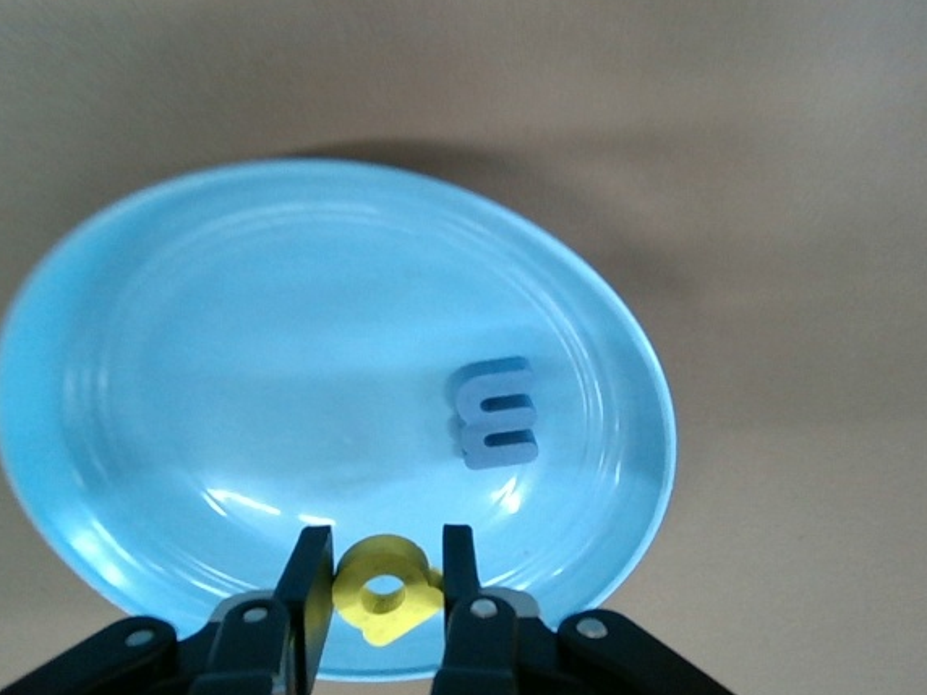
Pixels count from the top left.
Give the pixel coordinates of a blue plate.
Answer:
(146, 397)
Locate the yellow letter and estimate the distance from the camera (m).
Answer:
(384, 588), 0.15 m
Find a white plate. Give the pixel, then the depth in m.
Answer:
I can't spot any white plate.
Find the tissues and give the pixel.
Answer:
I can't find the tissues in this picture.
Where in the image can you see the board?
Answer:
I'd need a view that shows the board, and this one doesn't.
